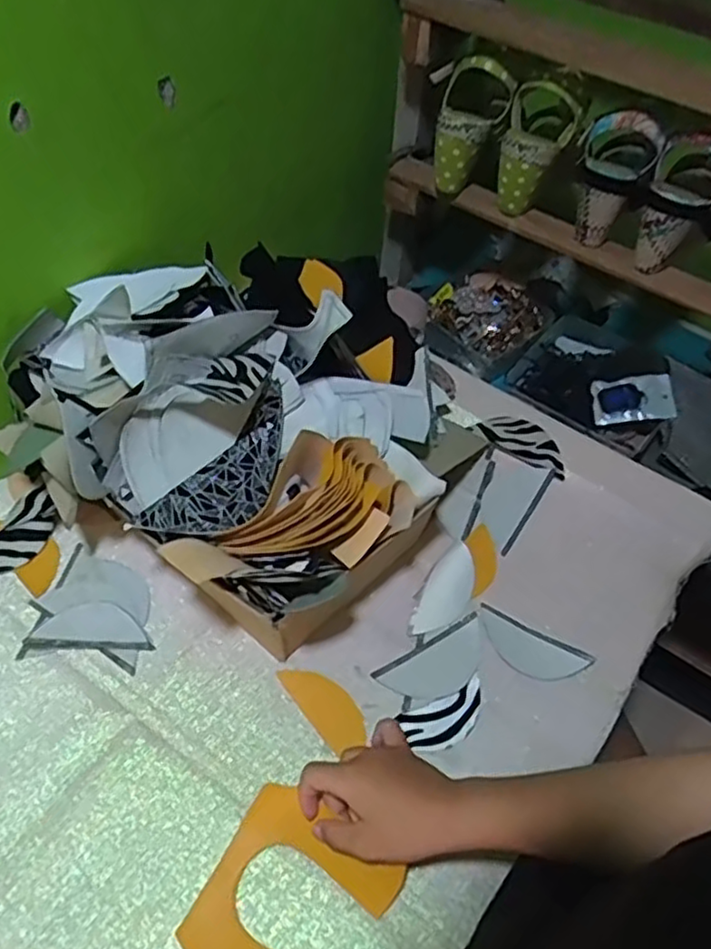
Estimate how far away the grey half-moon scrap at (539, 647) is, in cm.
62.1
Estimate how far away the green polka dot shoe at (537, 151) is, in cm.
77.0
